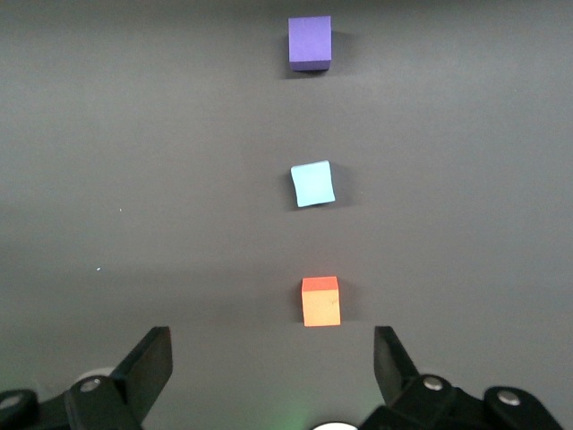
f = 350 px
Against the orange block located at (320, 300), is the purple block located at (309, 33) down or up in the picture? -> up
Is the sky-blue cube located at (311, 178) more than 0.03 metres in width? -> Yes.
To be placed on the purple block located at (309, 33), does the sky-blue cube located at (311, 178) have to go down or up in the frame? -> up
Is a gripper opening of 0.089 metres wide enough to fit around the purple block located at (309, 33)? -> Yes.
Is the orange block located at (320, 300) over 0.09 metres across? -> No.
